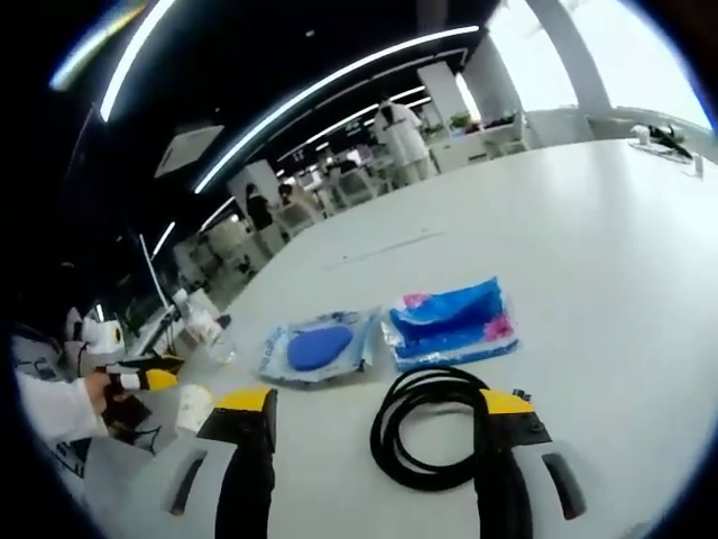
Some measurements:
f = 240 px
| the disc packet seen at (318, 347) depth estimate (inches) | 12 |
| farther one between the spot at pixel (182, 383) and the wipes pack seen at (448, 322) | spot at pixel (182, 383) |
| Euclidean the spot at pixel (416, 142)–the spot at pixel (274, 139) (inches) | 149 |
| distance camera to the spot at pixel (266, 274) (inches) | 33 |
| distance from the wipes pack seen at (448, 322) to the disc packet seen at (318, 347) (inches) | 7 |
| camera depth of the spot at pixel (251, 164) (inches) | 168 |
